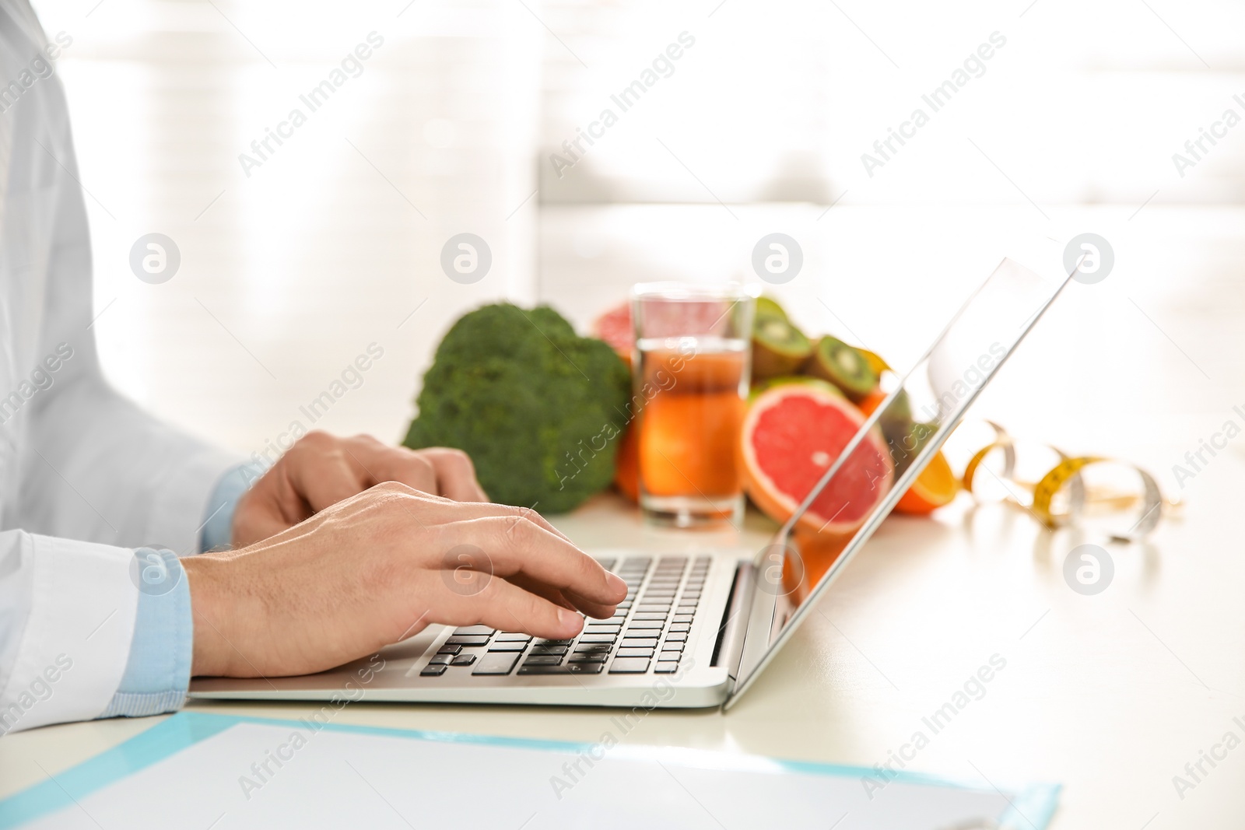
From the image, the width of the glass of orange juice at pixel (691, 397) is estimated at 63 mm.
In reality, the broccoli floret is 121 mm wide.
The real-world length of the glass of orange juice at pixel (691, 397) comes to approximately 137 mm.
